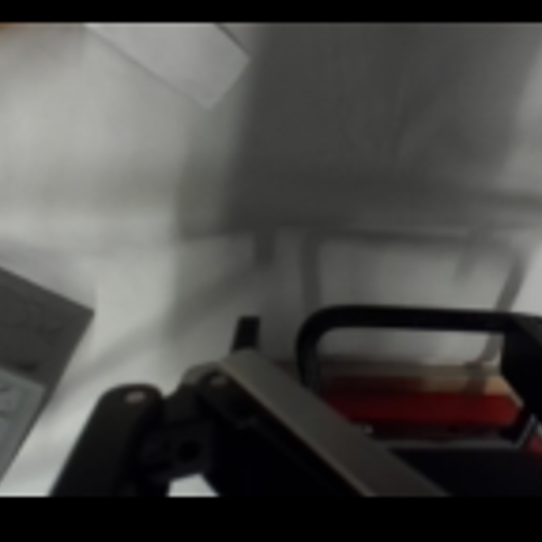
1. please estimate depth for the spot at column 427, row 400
22.1 centimeters
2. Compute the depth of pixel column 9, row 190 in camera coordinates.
18.6 centimeters
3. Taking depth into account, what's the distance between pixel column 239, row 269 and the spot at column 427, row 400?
11.3 centimeters
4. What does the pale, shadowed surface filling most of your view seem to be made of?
Fabric, perhaps a white cloth
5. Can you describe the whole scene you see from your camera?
I see a pale surface crossed by soft, dark shadows, with a light rectangular piece near the top and a grey, flat-looking object at the left edge. Black and grey mechanical parts fill the bottom of the view, including a curved black frame on the right. Something red shows behind that frame, and the picture is rather blurry.
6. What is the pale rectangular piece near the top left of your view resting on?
A whitish, cloth-like surface
